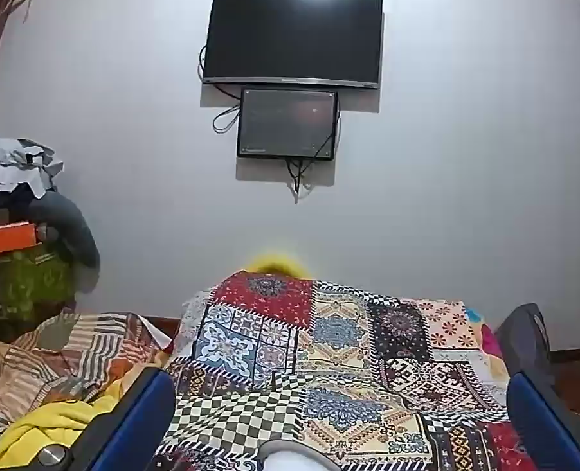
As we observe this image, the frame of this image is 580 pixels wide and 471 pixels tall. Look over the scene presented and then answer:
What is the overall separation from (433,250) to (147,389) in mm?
1711

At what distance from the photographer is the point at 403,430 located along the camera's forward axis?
47.0 cm

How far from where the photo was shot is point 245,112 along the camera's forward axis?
1.549 metres

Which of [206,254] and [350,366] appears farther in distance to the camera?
[206,254]

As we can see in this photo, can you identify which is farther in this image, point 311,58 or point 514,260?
point 514,260

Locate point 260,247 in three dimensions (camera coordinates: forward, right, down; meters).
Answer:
(1.716, -0.130, 0.052)

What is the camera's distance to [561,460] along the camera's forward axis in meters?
0.063

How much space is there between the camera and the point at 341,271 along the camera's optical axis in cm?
171.3

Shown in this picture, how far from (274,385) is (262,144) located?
1.079 m

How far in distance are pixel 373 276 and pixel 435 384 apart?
979 mm

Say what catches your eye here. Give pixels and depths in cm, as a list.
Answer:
- mounted TV (292, 38): 149.2 cm

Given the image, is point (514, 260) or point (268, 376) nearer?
point (268, 376)

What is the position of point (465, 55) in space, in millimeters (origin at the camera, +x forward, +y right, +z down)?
(1514, 755, -823)

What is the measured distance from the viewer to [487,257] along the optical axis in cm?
165.4

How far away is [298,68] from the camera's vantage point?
1511 mm

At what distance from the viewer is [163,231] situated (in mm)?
1727

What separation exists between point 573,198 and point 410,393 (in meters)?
1.528

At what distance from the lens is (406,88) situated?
1560mm
